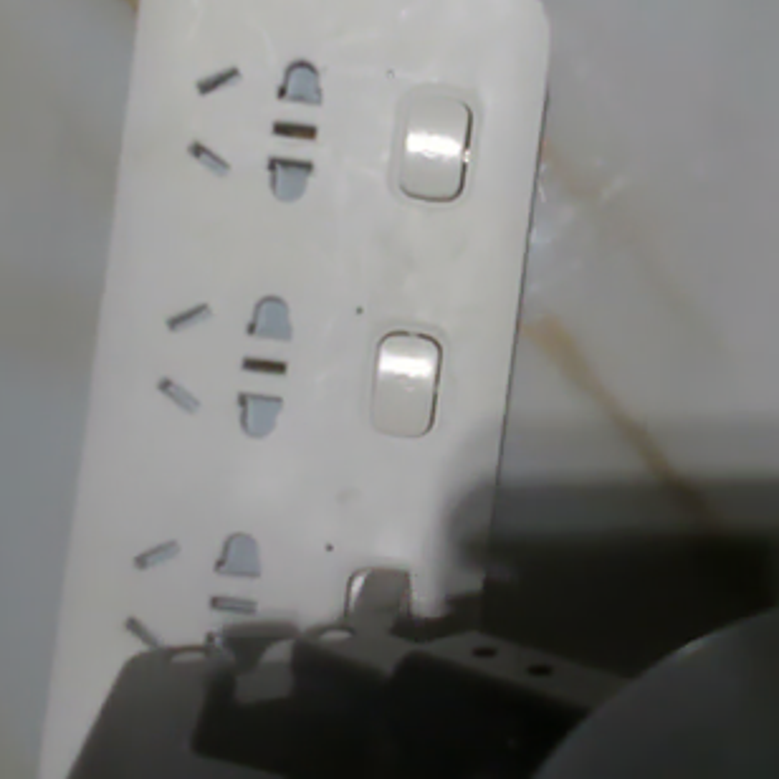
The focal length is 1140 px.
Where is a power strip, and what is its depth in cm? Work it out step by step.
Position in the image: (307, 327)
Edge pixels: (98, 351), (504, 405)
Size in pixels = sqrt((504 - 98)**2 + (405 - 351)**2) = 410 px
Actual size ~ 7.2 cm
Distance = focal length * actual size / size in pixels = 1140 * 7.2 / 410 = 20.0 cm
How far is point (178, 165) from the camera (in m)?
0.202
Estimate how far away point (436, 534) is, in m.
0.203
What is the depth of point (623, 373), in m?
0.231
